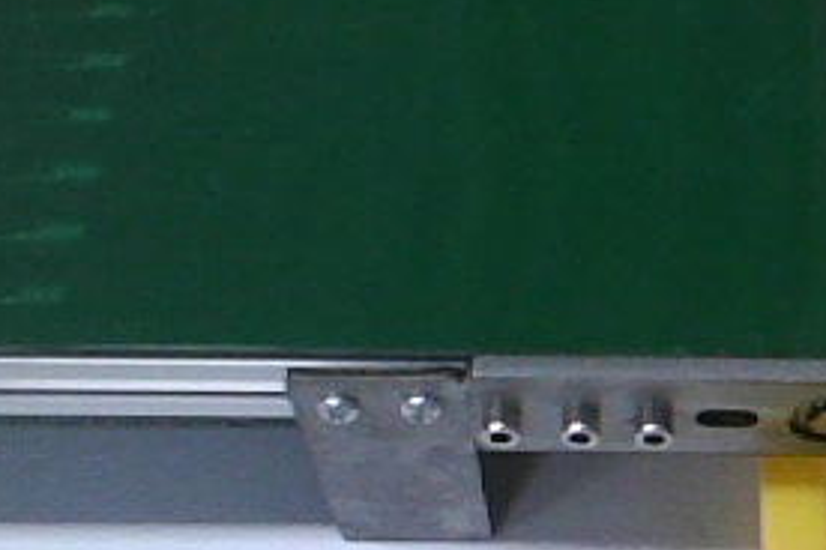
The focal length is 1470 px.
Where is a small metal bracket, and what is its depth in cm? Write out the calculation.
Position in the image: (387, 434)
Opposite edges: (313, 459), (474, 451)
Span in the image = √((474 − 313)² + (459 − 451)²) = 161 px
True span ≈ 3.3 cm
Distance from the camera = focal length × true span / span in the image = 1470 × 3.3 / 161 = 30.1 cm
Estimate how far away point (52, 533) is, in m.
0.331
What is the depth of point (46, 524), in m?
0.332
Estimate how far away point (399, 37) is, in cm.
31.2
